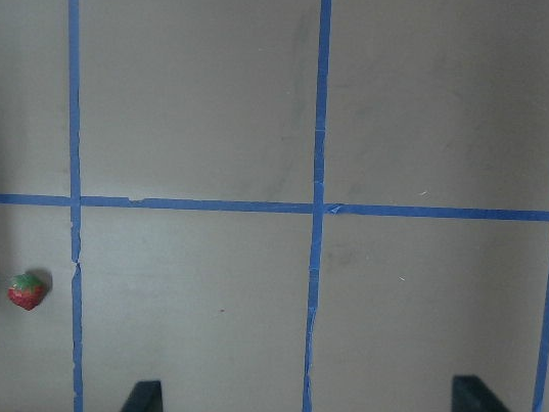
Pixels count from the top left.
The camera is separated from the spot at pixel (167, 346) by 48.4 cm.
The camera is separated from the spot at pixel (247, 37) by 45.9 cm.
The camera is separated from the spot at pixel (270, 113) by 46.4 cm.
